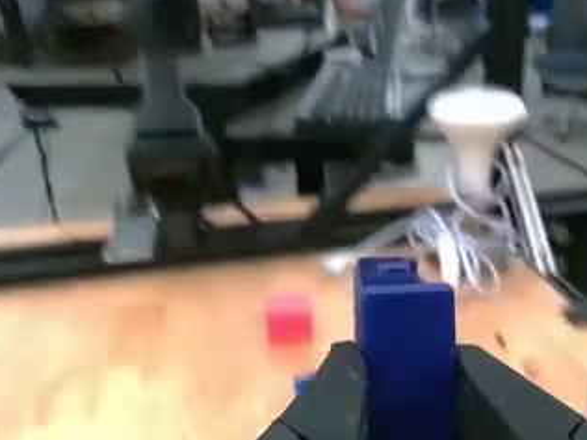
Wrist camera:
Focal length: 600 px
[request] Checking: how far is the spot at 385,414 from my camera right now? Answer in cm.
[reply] 9.7 centimetres
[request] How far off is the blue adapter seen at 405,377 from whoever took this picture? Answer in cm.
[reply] 9.8 centimetres
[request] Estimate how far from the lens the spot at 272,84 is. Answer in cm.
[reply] 105.1 centimetres
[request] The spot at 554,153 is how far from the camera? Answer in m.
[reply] 3.460 metres
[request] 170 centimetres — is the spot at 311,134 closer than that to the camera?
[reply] yes
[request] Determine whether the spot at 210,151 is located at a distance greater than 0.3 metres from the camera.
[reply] yes
